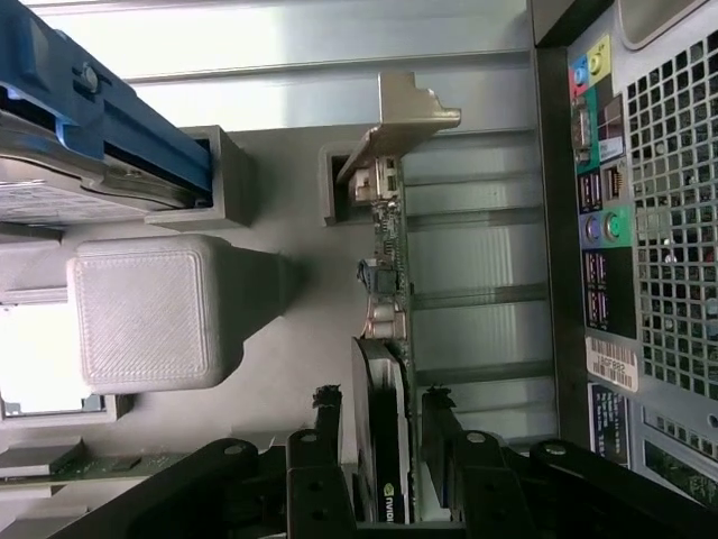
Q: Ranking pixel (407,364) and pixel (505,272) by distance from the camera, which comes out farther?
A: pixel (505,272)
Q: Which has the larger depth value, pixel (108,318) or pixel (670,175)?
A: pixel (670,175)
